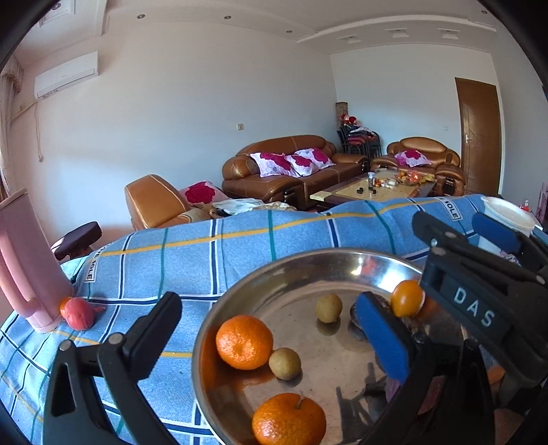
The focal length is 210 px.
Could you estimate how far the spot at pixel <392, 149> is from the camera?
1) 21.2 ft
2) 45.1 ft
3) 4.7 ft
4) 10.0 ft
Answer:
4
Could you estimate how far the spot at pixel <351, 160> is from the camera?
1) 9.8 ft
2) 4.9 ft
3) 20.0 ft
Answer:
1
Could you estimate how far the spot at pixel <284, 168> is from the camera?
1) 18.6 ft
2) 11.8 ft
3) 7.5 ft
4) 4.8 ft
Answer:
3
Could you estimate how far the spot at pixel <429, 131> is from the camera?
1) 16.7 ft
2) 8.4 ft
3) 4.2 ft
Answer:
2
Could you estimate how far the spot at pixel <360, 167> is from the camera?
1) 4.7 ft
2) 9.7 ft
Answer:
2
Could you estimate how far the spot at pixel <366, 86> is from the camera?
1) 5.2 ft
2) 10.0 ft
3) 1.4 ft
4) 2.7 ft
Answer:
2
